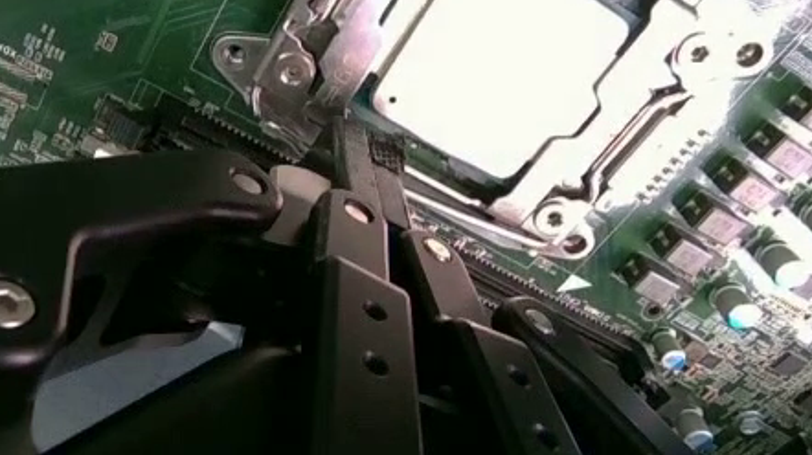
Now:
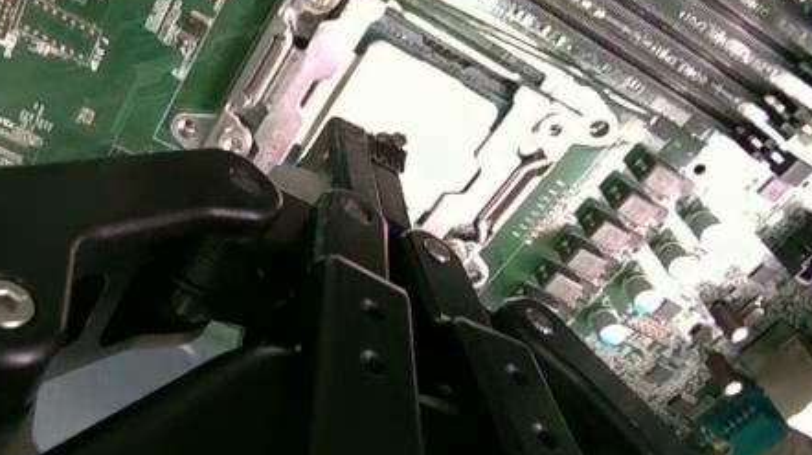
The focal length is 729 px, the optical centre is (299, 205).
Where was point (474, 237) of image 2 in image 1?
[583, 195]
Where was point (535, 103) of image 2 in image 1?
[675, 20]
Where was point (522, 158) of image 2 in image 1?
[652, 92]
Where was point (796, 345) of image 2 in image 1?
out of view
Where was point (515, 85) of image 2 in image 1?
out of view
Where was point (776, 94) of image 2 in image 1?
out of view
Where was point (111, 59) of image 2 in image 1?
out of view
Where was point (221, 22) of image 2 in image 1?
out of view
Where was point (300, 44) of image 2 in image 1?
out of view
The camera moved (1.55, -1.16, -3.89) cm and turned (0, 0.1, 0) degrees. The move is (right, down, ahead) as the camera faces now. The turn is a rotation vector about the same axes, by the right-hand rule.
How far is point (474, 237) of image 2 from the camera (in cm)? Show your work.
Match in image 1: (583, 195)
Lens distortion: small
Corrected for the turn = (583, 195) rotated by (0, -0.1, 0) degrees = (582, 195)
Shift in x = 582 − 474 = 108 px
Pixels from centre = 582 − 299 = 283 px
Depth = (focal length × move right − pixels from centre × move ahead) / shift = (729 × 1.55 − 283 × (-3.89)) / 108 = (1129.95 − (-1100.87)) / 108 = 2230.82 / 108 = 20.7 cm
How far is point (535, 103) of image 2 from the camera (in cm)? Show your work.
Match in image 1: (675, 20)
Lens distortion: small
Corrected for the turn = (675, 20) rotated by (0, -0.1, 0) degrees = (673, 20)
Shift in x = 673 − 535 = 138 px
Pixels from centre = 673 − 299 = 374 px
Depth = (focal length × move right − pixels from centre × move ahead) / shift = (729 × 1.55 − 374 × (-3.89)) / 138 = (1129.95 − (-1454.86)) / 138 = 2584.81 / 138 = 18.7 cm
